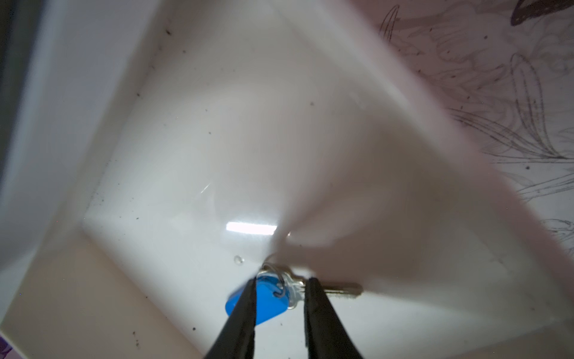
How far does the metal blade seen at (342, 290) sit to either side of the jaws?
Close to 2.9 cm to the right.
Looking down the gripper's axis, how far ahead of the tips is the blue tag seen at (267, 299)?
Estimated 0.7 cm.
